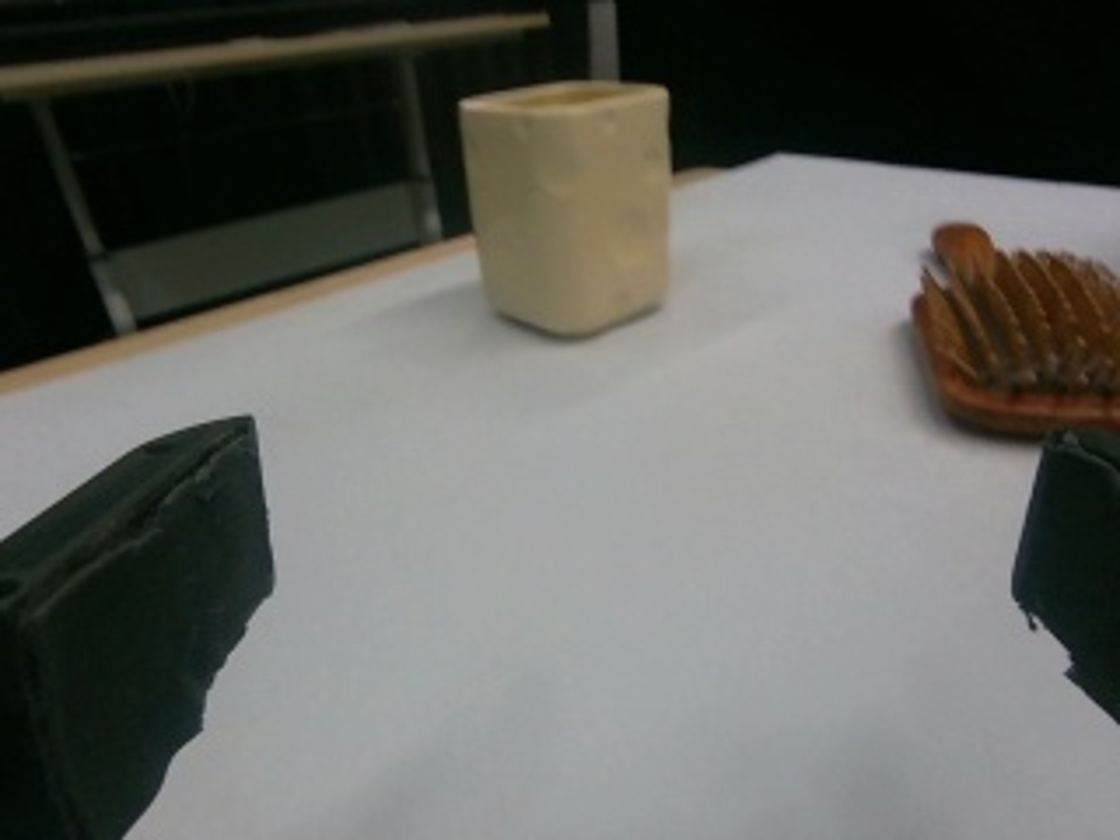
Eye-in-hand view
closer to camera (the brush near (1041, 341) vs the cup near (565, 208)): brush
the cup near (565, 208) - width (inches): 4.0
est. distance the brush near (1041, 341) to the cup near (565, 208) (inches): 8.0
